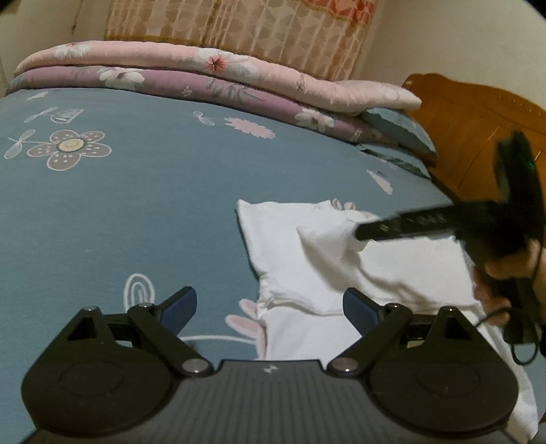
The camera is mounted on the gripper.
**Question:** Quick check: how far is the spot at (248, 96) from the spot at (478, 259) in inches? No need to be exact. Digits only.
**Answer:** 34

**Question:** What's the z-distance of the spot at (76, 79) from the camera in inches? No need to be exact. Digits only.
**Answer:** 24

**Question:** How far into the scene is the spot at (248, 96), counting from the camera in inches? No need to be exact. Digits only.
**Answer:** 32

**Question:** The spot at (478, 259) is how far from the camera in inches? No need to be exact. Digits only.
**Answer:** 6

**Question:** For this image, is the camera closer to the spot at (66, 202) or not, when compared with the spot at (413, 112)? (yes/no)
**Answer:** Yes

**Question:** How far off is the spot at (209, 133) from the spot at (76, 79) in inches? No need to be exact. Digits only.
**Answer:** 27

